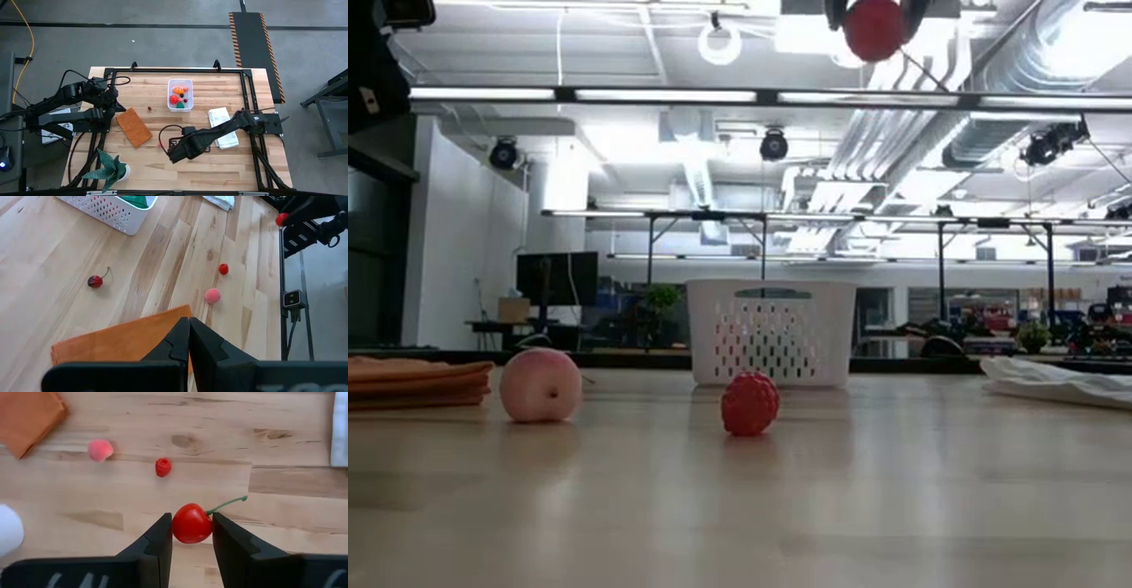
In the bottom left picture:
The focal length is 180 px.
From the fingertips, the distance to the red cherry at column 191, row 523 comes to 1.8 cm.
